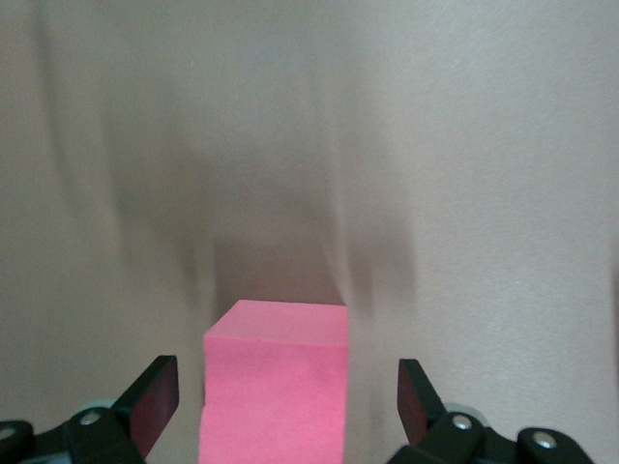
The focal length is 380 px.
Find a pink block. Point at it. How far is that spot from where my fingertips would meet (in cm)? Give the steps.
Where the fingertips would meet: at (289, 377), depth ≈ 16.4 cm
Pink block: at (276, 355), depth ≈ 14.2 cm
Ahead = object depth - fingertip depth = 14.2 - 16.4 = -2.2 cm
Right of the fingertips ≈ -0.3 cm
Down from the fingertips ≈ -1.7 cm
Distance = √(ahead² + right² + down²) = √((-2.2)² + (-0.3)² + (-1.7)²) = 2.8 cm
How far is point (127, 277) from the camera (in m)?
0.226
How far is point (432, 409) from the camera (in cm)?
11.5
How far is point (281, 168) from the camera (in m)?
0.202
